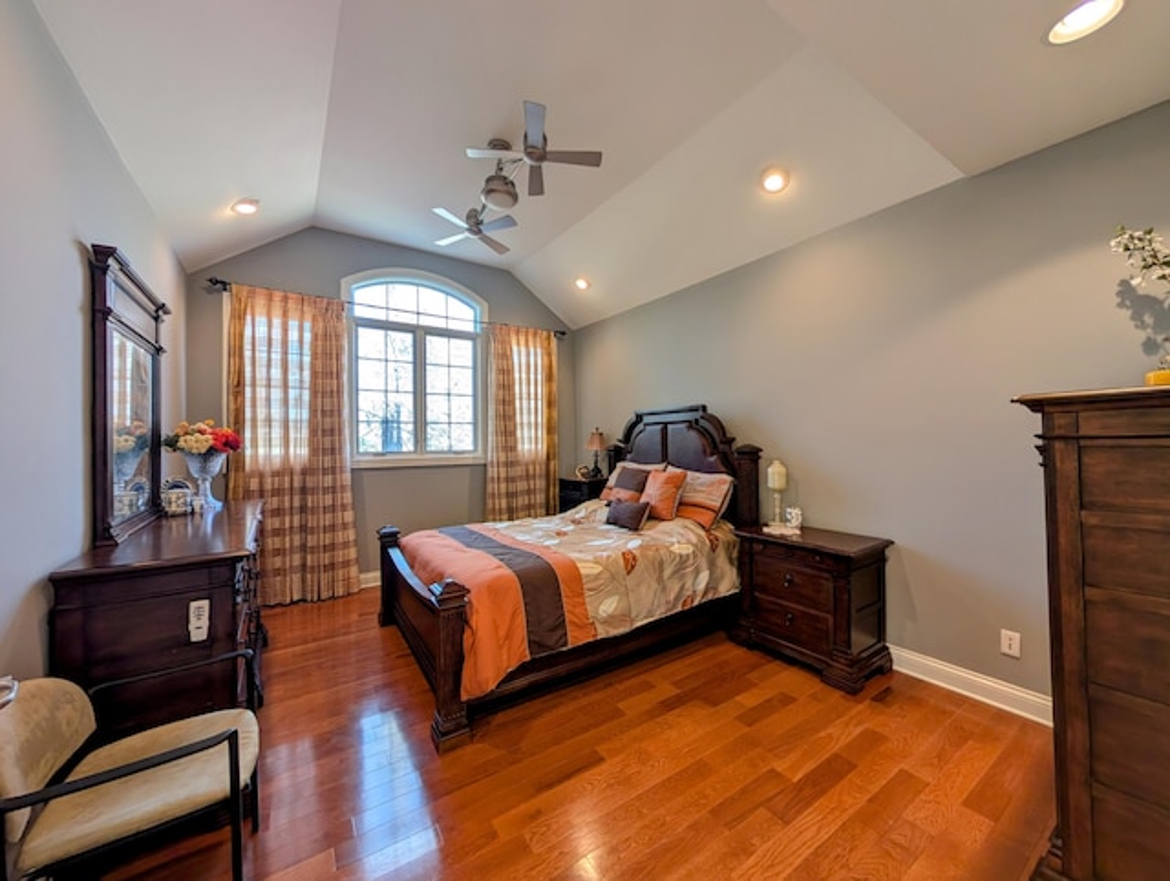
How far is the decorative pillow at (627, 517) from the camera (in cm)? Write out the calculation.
Edges: (606, 514), (649, 514)
True size ≈ 32.1 cm
Size in pixels = 649 - 606 = 43 px
Focal length ≈ 460 px
Distance = focal length · true size / size in pixels = 460 · 32.1 / 43 = 343.4 cm
